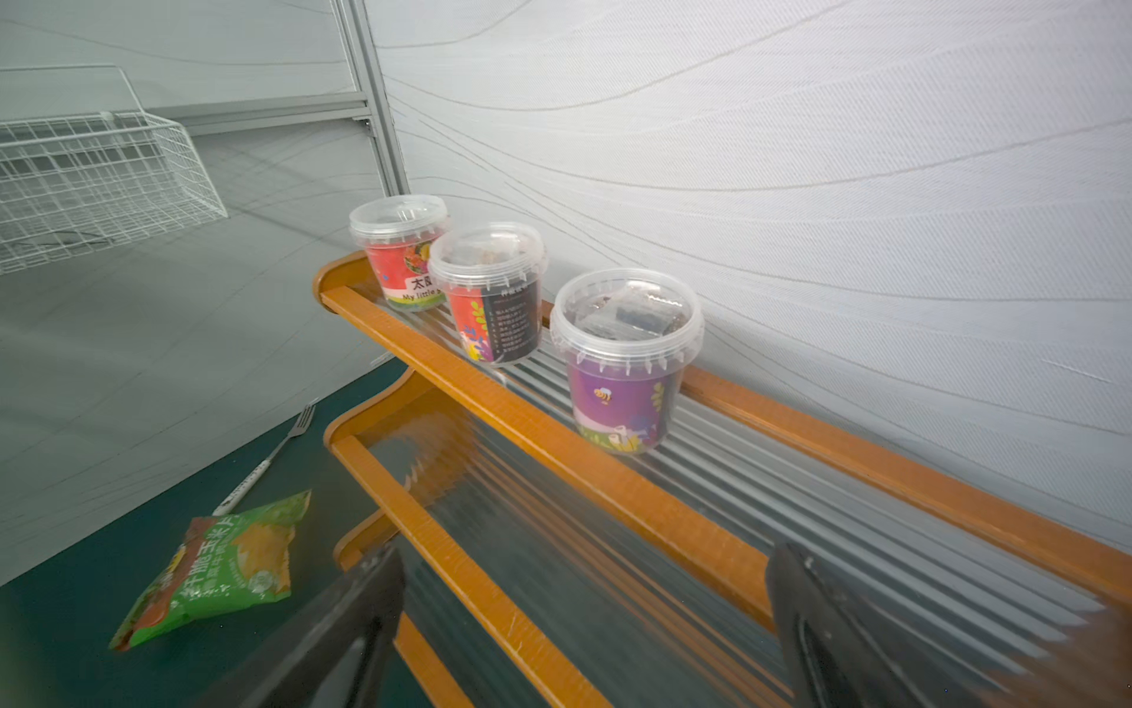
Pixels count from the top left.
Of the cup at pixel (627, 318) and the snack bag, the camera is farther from the snack bag.
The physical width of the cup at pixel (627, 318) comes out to 6 cm.
